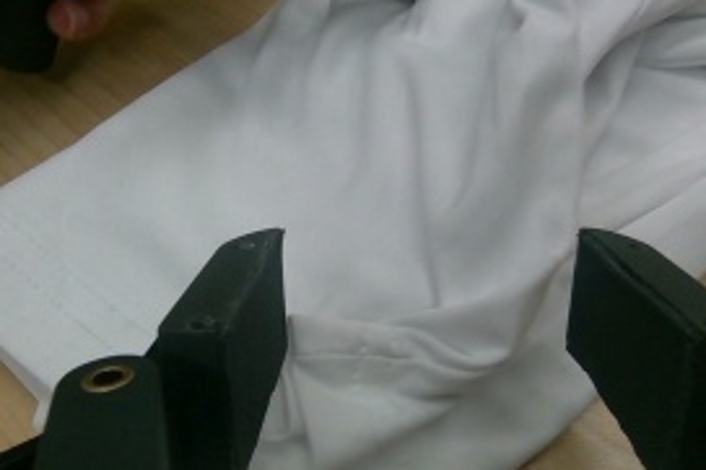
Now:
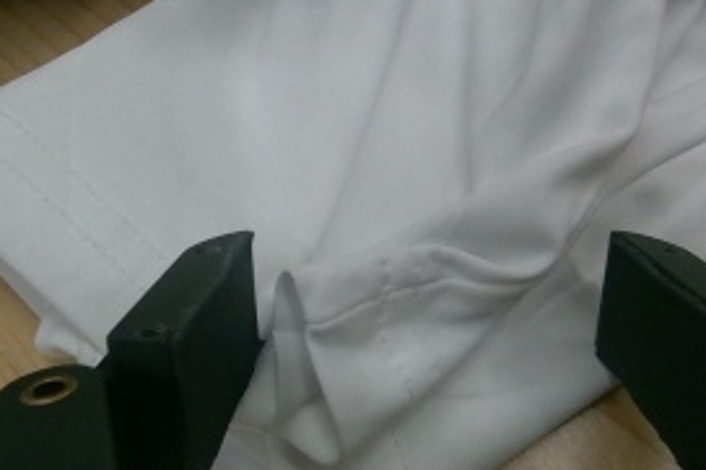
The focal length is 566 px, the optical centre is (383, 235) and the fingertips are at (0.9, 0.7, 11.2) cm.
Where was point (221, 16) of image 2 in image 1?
[198, 117]
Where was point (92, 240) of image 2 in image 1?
[87, 329]
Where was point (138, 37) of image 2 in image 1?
[124, 133]
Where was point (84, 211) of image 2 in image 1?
[76, 301]
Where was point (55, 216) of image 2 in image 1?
[51, 307]
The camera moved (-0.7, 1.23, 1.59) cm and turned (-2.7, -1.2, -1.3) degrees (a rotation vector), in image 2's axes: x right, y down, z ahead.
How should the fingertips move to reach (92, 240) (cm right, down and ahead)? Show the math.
In image 1: (87, 329)
Lens distortion: small
Corrected for the turn = (87, 329) rotated by (2.7, 1.2, 1.3) degrees = (102, 294)
Shift in y = 294 - 240 = 54 px
Pixels from centre = 294 - 235 = 59 px
Depth = (focal length · move down - pixels from centre · move ahead) / shift = (566 · 1.23 - 59 · 1.59) / 54 = (696.18 - 93.81) / 54 = 602.37 / 54 = 11.2 cm
Right of the camera = (x - centre x) · depth / focal length = (92 - 383) · 11.2 / 566 = -5.8 cm
Down from the camera = (y - centre y) · depth / focal length = (240 - 235) · 11.2 / 566 = 0.1 cm
From the fingertips = (right, down, depth) - fingertips = (-5.8, 0.1, 11.2) - (0.9, 0.7, 11.2) = (-6.7, -0.6, 0.0) cm
If I closed now, would that point be between the fingertips? no
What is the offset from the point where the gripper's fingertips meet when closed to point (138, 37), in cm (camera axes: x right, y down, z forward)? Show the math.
In image 1: (124, 133)
Lens distortion: small
Corrected for the turn = (124, 133) rotated by (2.7, 1.2, 1.3) degrees = (138, 101)
Shift in y = 101 - 37 = 64 px
Pixels from centre = 101 - 235 = -134 px
Depth = (focal length · move down - pixels from centre · move ahead) / shift = (566 · 1.23 - (-134) · 1.59) / 64 = (696.18 - (-213.06)) / 64 = 909.24 / 64 = 14.2 cm
Right of the camera = (x - centre x) · depth / focal length = (138 - 383) · 14.2 / 566 = -6.1 cm
Down from the camera = (y - centre y) · depth / focal length = (37 - 235) · 14.2 / 566 = -5.0 cm
From the fingertips = (right, down, depth) - fingertips = (-6.1, -5.0, 14.2) - (0.9, 0.7, 11.2) = (-7.0, -5.7, 3.0) cm
If I closed now, would that point be between the fingertips? no
